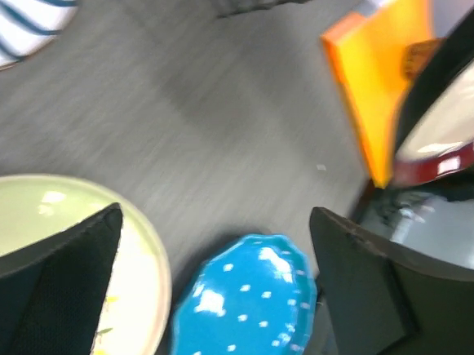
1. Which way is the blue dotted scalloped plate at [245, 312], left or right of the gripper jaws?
Right, judging by the image.
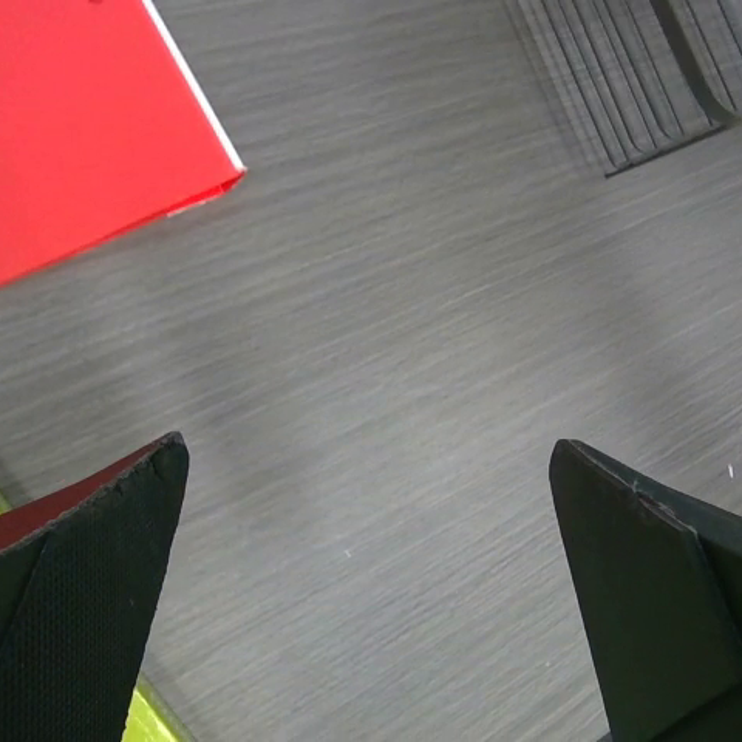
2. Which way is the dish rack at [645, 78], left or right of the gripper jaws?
Right, judging by the image.
